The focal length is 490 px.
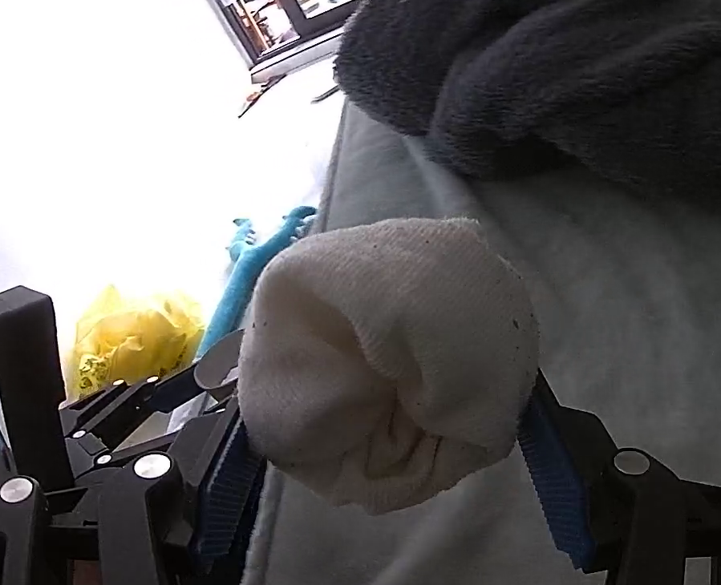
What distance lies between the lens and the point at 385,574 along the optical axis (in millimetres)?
189

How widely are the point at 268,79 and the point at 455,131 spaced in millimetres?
2192

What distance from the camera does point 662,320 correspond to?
0.693 feet

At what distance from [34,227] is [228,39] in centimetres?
153.3

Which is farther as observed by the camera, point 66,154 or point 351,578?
point 66,154

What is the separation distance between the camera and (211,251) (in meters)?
1.366

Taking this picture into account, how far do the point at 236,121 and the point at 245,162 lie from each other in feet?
1.537

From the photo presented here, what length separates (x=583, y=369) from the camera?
216 millimetres

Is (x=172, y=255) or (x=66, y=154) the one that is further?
(x=172, y=255)

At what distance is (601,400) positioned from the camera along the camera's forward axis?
0.201 metres

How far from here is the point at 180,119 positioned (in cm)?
167.1

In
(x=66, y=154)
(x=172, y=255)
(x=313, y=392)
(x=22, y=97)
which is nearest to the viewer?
(x=313, y=392)

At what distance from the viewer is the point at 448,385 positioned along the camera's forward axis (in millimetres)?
93

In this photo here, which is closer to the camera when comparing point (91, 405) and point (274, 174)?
point (91, 405)

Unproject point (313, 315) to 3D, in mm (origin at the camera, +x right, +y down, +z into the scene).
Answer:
(-9, 5, 97)

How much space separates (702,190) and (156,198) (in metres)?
1.541

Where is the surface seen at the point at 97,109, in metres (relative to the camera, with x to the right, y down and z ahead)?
(-0.814, -0.532, 1.274)

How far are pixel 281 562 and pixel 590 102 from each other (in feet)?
0.915

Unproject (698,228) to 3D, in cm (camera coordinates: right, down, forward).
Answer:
(19.3, -3.2, 23.3)

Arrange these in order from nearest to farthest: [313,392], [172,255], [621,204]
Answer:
[313,392], [621,204], [172,255]

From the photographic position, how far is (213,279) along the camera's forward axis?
4.156ft

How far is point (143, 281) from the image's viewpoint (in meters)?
1.344

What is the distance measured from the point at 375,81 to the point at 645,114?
0.198m
